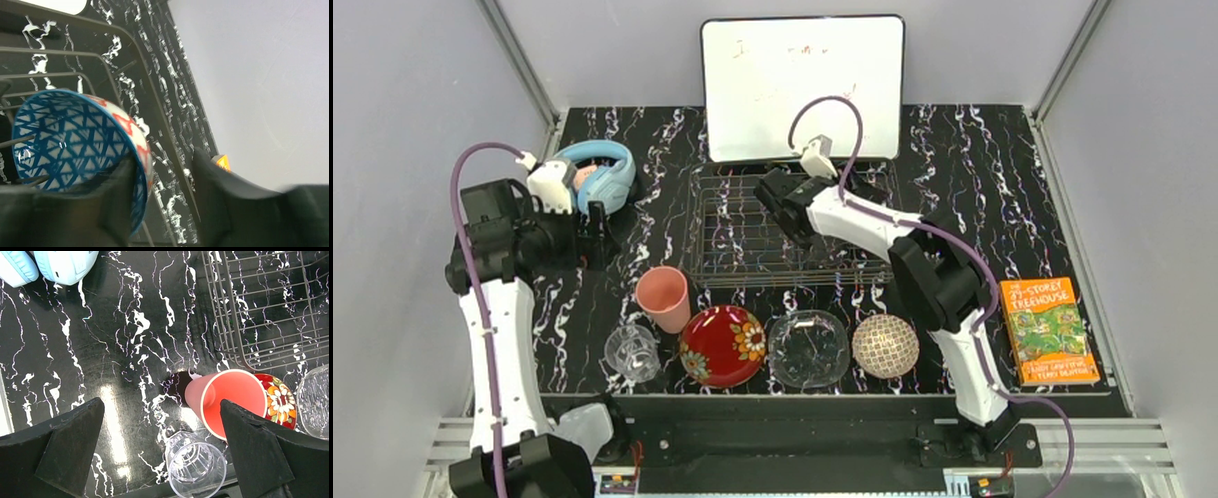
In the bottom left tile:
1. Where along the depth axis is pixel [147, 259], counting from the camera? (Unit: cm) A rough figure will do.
About 35cm.
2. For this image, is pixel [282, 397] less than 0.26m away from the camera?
Nope.
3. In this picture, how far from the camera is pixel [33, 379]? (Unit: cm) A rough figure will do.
About 32cm.
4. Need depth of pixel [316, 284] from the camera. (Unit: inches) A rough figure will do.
About 16in.
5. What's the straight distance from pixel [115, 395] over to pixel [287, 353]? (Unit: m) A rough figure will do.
About 0.34m.
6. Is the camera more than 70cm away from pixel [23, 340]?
Nope.
